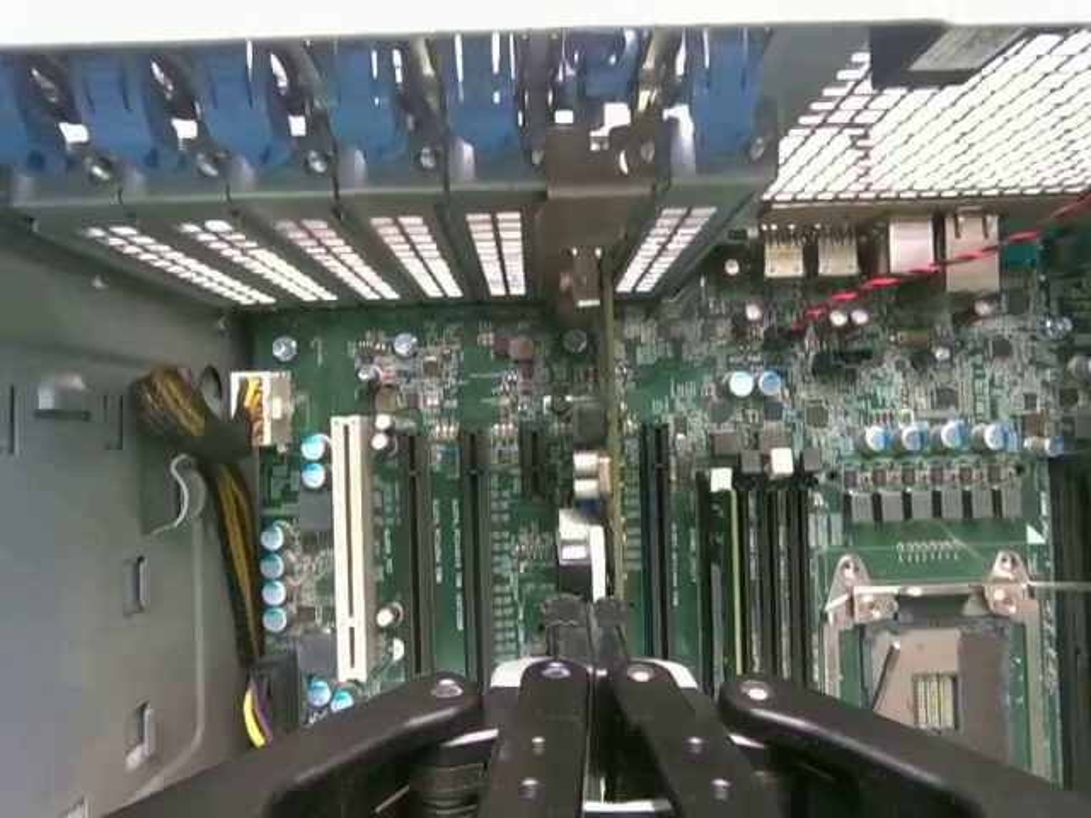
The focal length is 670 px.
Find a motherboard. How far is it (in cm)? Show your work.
Position in the image: (815, 493)
Edges: (262, 463), (1049, 515)
Size in pixels = sqrt((1049 - 262)^2 + (515 - 463)^2) = 789 px
Real size: about 27.8 cm
Depth = focal length * real size / size in pixels = 670 * 27.8 / 789 = 23.6 cm
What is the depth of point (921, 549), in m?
0.23
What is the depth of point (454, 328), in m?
0.24
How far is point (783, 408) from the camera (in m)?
0.23
